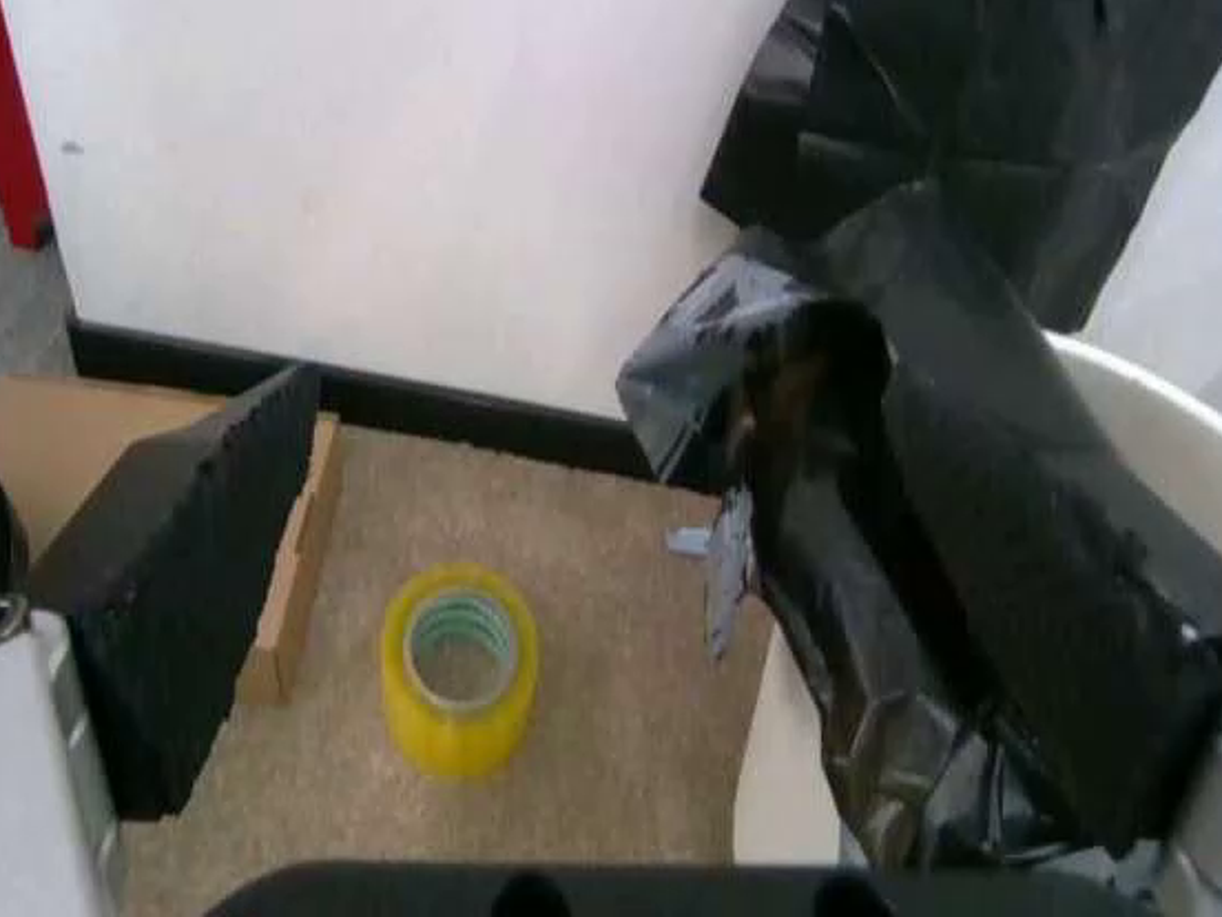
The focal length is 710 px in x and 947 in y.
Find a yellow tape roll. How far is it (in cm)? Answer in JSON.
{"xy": [448, 738], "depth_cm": 50.5}
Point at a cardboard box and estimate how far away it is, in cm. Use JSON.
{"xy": [54, 430], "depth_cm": 58.5}
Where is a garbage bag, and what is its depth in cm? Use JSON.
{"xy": [1015, 32], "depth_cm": 46.2}
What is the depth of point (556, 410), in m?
0.700
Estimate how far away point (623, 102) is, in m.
0.557
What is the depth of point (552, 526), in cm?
67.4
